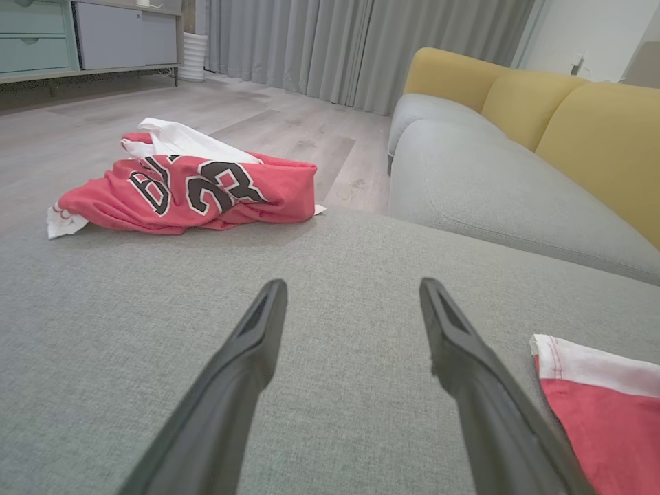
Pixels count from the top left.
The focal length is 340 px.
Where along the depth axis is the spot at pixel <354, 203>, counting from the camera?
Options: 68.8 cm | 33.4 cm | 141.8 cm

141.8 cm

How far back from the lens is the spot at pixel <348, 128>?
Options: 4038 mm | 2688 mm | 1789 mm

2688 mm

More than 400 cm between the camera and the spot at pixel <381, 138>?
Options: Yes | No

No

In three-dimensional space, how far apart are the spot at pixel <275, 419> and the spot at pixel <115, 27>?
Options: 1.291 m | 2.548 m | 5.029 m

2.548 m

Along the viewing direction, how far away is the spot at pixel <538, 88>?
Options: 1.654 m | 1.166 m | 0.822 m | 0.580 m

1.654 m

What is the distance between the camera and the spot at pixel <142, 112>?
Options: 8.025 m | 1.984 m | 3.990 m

1.984 m

